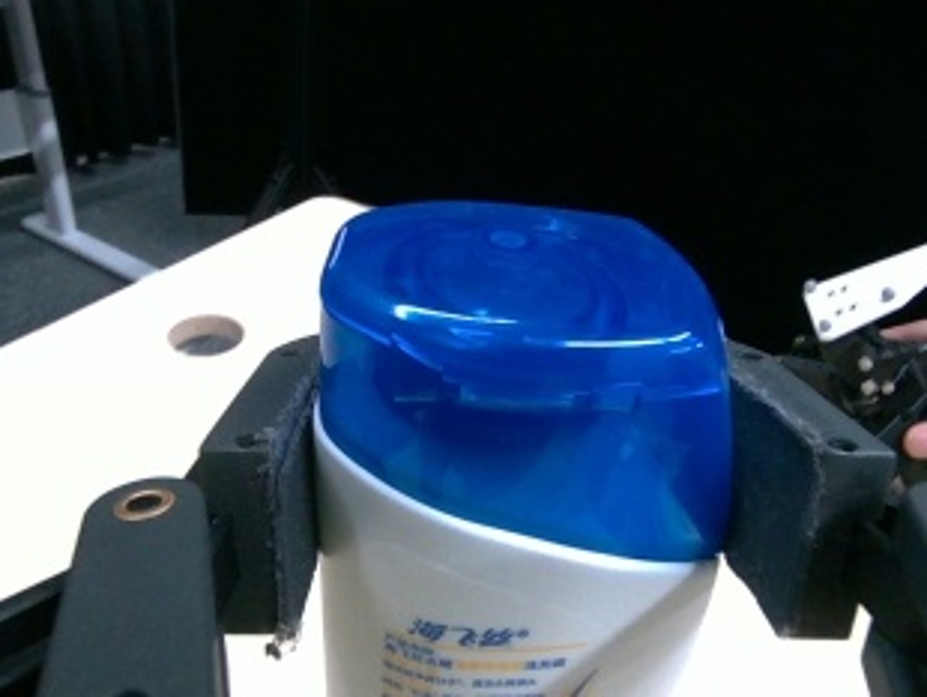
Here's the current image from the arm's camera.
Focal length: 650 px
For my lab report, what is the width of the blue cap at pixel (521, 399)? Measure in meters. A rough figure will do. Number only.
0.05
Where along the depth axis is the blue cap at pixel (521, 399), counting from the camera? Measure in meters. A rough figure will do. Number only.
0.07
